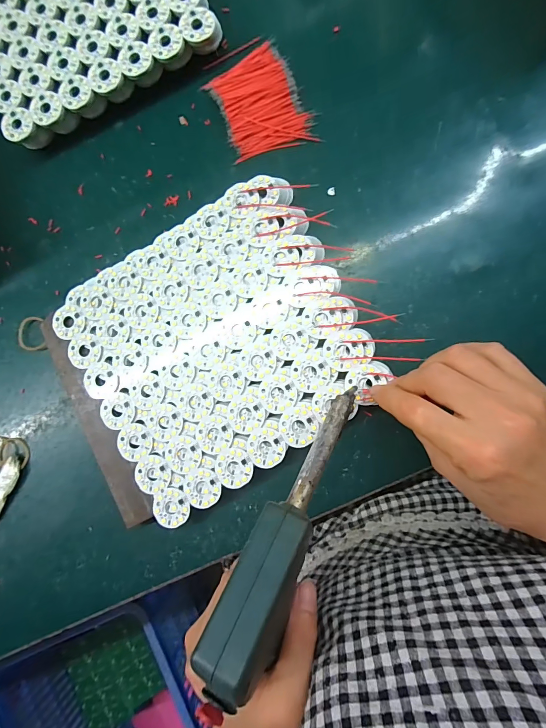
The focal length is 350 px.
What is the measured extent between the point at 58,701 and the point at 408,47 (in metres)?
1.321

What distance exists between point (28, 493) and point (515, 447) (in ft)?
1.282

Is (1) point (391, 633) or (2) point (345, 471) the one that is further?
(2) point (345, 471)

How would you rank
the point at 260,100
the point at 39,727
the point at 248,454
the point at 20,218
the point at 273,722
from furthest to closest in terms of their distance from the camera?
the point at 39,727 → the point at 20,218 → the point at 260,100 → the point at 248,454 → the point at 273,722

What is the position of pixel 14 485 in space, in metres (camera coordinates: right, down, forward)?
(-0.240, 0.113, 0.323)

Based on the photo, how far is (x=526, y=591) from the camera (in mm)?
183

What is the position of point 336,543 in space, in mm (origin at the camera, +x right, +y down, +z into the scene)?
(58, 162, 315)

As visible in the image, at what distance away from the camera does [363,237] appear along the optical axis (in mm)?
299

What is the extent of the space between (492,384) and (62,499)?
35.6cm

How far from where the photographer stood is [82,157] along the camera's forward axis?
0.342 meters

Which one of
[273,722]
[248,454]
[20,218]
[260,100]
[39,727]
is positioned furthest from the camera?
[39,727]

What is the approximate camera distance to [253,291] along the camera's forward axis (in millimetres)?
290

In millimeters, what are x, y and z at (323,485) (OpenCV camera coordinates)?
(42, 101, 289)

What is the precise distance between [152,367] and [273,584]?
0.640ft

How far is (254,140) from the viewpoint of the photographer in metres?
0.316

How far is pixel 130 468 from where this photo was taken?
0.969 feet

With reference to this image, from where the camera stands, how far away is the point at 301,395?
0.279 meters

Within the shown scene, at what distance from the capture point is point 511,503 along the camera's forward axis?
19.9 cm

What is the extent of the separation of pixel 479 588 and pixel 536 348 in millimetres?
186

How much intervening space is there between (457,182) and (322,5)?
209mm

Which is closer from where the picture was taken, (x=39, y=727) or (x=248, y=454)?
(x=248, y=454)

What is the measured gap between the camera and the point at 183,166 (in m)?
0.329

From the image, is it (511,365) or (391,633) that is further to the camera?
(511,365)
